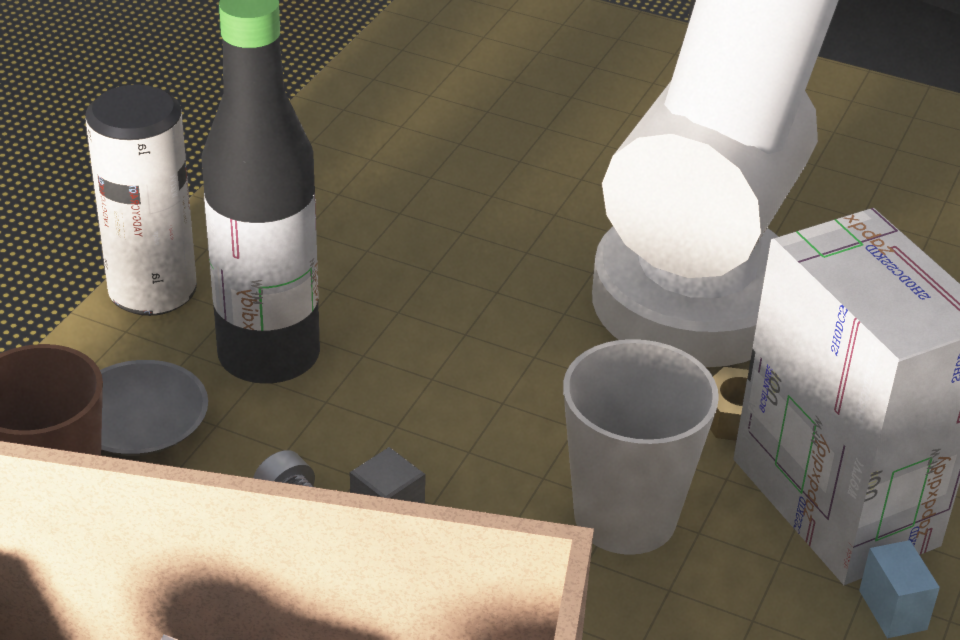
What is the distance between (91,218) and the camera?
89.30 inches

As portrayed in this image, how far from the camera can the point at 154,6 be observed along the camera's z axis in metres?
2.68

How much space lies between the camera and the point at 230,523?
0.74 metres

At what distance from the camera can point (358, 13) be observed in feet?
8.80

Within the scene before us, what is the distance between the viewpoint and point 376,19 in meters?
1.34

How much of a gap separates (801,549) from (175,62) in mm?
1797

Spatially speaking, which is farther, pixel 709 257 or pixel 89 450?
pixel 709 257

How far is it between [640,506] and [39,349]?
1.040 ft

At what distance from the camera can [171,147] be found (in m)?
1.00

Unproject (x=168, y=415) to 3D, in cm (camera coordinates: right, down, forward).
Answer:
(-17.4, 5.3, 99.7)

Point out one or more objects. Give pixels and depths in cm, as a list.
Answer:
- bowl [149, 406]: 100.2 cm
- bottle [260, 207]: 94.6 cm

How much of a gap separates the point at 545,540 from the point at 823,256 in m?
0.25

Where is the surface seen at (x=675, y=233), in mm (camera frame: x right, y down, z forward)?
(110, -48, 1001)

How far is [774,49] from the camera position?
0.93 meters

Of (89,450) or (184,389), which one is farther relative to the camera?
(184,389)

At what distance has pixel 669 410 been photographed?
937mm

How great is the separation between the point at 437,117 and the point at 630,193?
0.28m

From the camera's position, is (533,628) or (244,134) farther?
(244,134)
